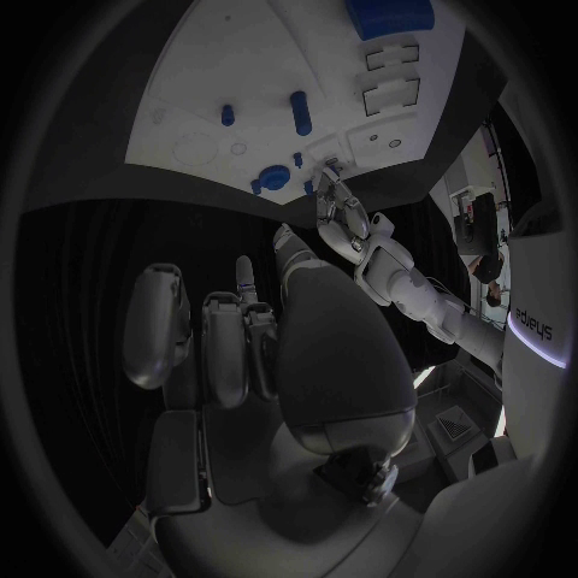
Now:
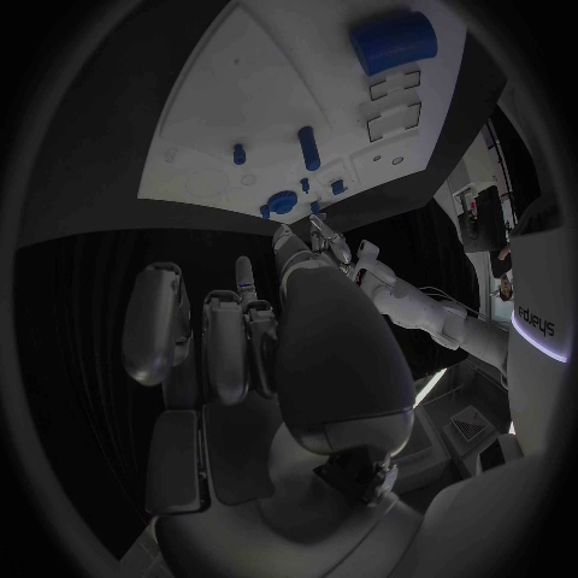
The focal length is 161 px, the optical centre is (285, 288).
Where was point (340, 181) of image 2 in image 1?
[334, 159]
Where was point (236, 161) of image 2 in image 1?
[225, 123]
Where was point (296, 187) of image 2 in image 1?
[289, 161]
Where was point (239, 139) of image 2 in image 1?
[228, 99]
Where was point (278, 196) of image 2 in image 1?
[270, 171]
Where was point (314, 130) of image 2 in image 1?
[307, 96]
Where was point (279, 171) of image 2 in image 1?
[271, 142]
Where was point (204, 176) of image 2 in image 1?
[192, 141]
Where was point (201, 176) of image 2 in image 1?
[190, 141]
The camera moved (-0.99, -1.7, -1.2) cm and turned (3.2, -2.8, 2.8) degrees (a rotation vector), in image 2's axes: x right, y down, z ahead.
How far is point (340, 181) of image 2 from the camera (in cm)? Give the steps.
Match in image 1: (334, 159)
Lens distortion: too large to triangulate
Depth ≈ 26.9 cm
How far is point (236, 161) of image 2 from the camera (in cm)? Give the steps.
Match in image 1: (225, 123)
Lens distortion: too large to triangulate
Depth ≈ 14.3 cm
